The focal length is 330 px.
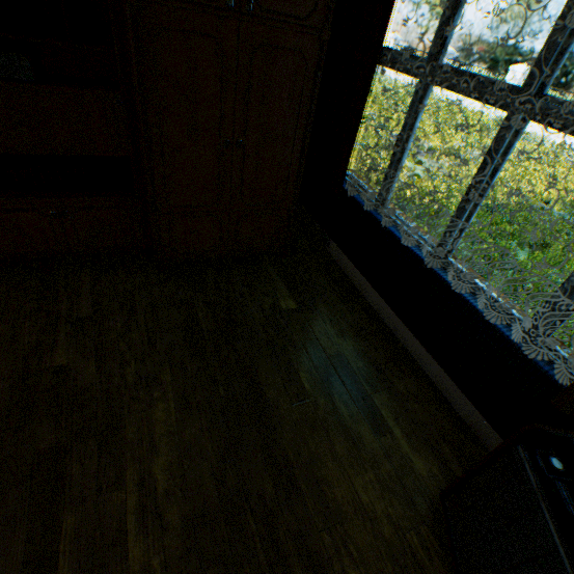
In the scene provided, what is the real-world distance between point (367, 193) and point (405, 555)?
9.61 feet

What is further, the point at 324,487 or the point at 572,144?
the point at 572,144

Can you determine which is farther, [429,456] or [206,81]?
[206,81]

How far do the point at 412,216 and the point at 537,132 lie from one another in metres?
15.2

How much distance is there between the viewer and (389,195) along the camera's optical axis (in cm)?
314

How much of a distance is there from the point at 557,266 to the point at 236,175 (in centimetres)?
596

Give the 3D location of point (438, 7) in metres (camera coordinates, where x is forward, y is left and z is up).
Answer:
(50.63, -22.83, 41.86)

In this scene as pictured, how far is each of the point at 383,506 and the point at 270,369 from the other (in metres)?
1.16

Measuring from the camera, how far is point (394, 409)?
2.45 meters

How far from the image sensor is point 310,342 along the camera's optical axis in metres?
2.84

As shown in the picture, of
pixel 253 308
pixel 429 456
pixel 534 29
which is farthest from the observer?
pixel 534 29

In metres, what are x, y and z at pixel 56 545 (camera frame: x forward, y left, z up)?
(1.59, 1.11, -1.24)

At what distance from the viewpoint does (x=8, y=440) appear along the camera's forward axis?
6.26 feet

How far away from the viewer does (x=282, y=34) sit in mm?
2411

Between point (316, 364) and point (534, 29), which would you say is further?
point (534, 29)

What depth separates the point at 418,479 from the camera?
2.08 meters

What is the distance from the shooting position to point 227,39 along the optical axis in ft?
7.59

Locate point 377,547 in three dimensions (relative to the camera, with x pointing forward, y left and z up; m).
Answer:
(1.76, -0.49, -1.43)

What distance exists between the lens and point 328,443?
2.17m

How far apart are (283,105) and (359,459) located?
106 inches

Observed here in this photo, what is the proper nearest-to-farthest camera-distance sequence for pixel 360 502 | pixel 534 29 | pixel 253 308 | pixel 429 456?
pixel 360 502, pixel 429 456, pixel 253 308, pixel 534 29

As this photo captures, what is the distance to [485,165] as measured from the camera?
2.20 m

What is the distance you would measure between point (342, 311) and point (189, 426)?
1712 mm
